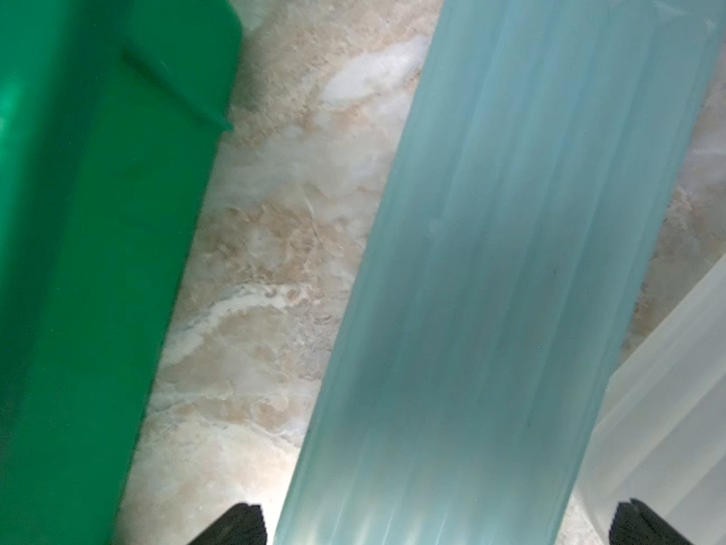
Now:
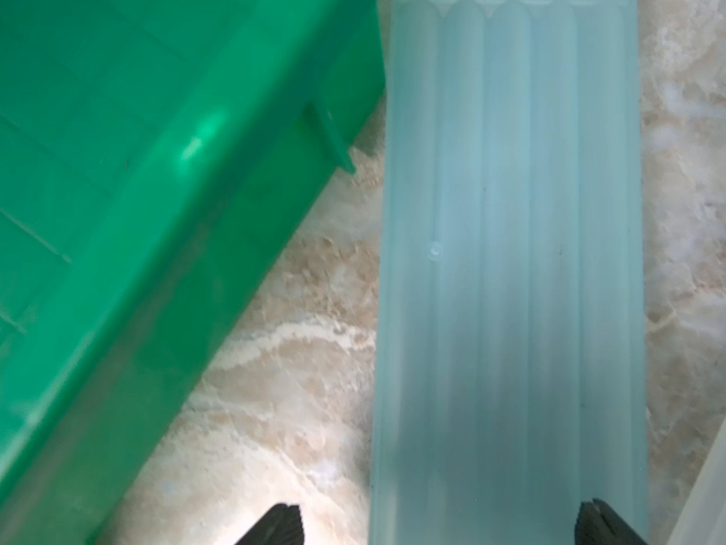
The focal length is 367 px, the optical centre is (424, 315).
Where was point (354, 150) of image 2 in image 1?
[231, 108]
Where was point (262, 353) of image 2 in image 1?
[204, 337]
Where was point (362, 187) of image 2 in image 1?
[251, 144]
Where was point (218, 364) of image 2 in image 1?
[166, 361]
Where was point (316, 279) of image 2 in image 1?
[234, 251]
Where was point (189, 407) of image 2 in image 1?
[152, 409]
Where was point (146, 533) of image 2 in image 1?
[151, 532]
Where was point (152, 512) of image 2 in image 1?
[149, 512]
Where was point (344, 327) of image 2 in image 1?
[274, 288]
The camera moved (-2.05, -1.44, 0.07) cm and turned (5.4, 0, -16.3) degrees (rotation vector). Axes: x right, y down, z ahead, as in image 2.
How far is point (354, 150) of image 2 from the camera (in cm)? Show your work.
In image 1: (231, 108)
Lens distortion: small, but non-square pixels can throw off triangulation
Depth by eye ≈ 12.7 cm
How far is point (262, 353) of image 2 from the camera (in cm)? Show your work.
In image 1: (204, 337)
Lens distortion: small
Corrected for the turn = (204, 337) rotated by (-5.4, 0, 16.3) degrees = (201, 308)
Parallax in x = 201 − 262 = -61 px
Pixels from centre = 201 − 424 = -223 px
Depth = (focal length × move right − pixels from centre × move ahead) ÷ parallax = (367 × (-2.05) − (-223) × 0.07) ÷ (-61) = (-752.35 − (-15.61)) ÷ (-61) = -736.74 ÷ (-61) = 12.1 cm
